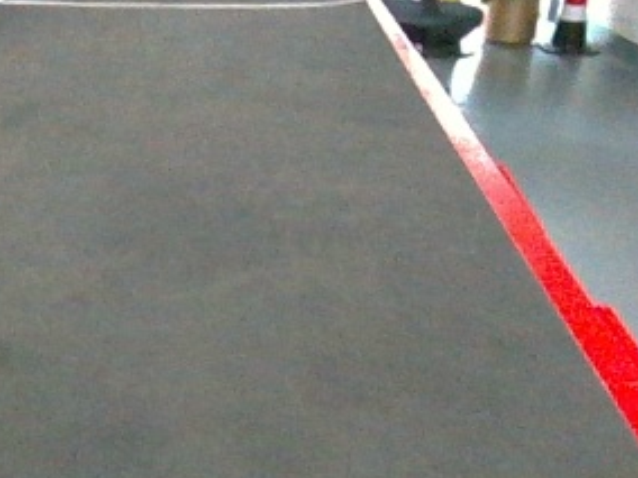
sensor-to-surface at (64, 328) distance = 55.0 cm
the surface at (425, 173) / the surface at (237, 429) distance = 43.4 cm
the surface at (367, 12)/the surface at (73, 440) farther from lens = the surface at (367, 12)
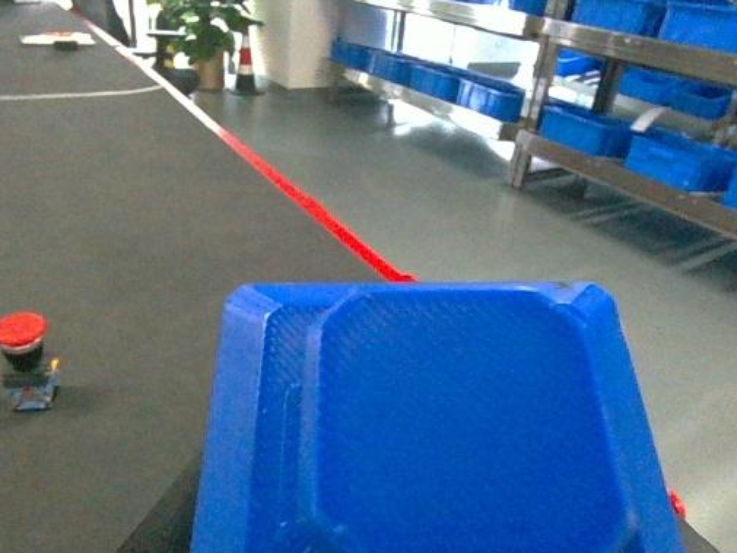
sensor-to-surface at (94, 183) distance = 92.2 cm
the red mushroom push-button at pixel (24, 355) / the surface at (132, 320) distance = 16.2 cm
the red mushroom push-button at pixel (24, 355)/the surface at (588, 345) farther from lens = the red mushroom push-button at pixel (24, 355)
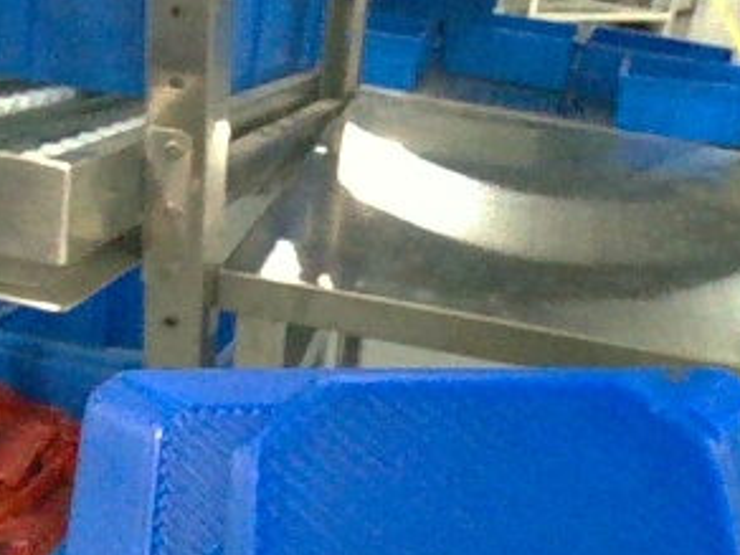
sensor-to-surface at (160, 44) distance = 75.8 cm
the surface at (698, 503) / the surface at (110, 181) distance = 71.0 cm
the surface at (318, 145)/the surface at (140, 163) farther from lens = the surface at (318, 145)
